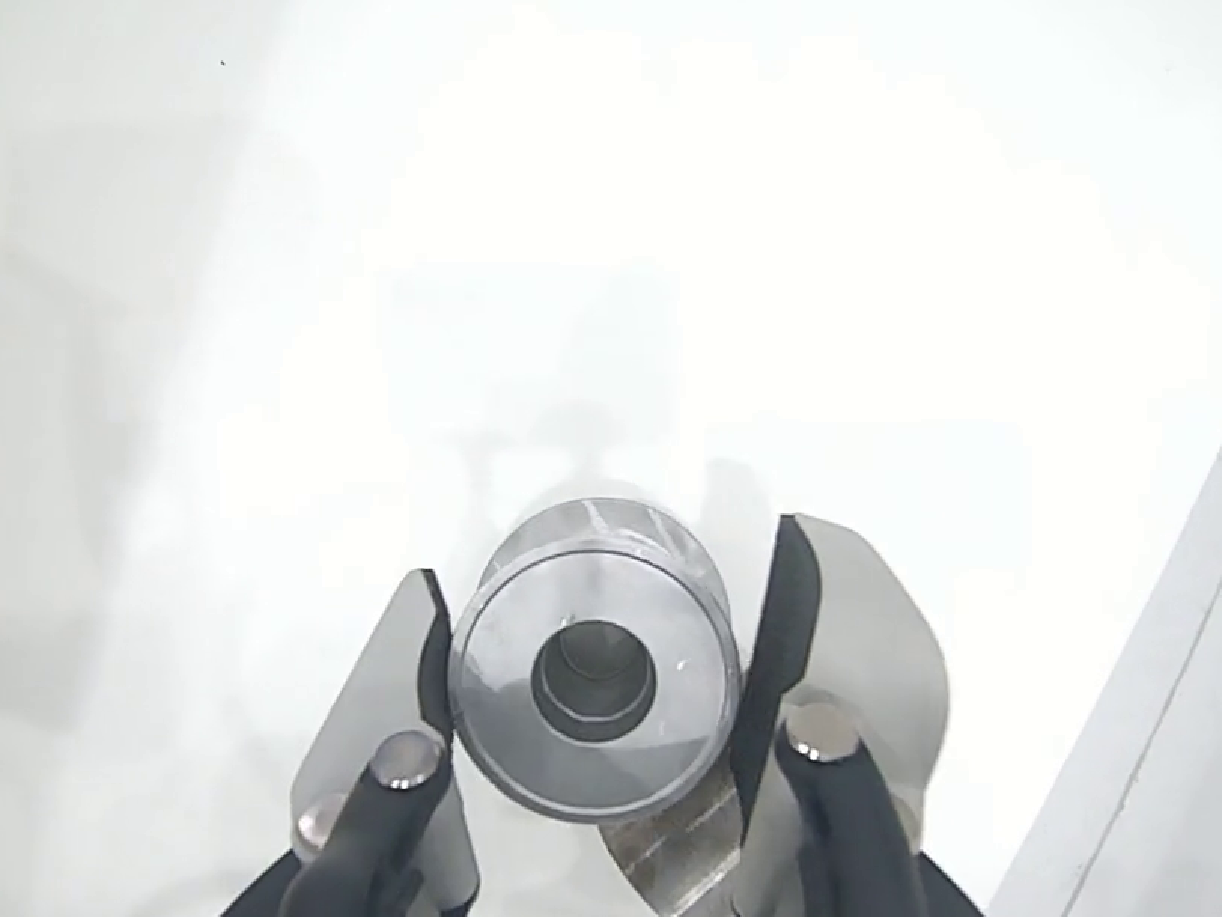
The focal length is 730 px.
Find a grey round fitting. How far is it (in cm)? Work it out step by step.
Pixel: (592, 660)
Endpoints: (563, 503), (620, 817)
Apparent span = √((620 − 563)² + (817 − 503)²) = 319 px
Real span ≈ 5.2 cm
Depth = focal length × real span / apparent span = 730 × 5.2 / 319 = 11.9 cm
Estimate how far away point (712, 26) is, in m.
0.162
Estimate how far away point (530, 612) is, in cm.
11.3
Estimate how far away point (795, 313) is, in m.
0.169
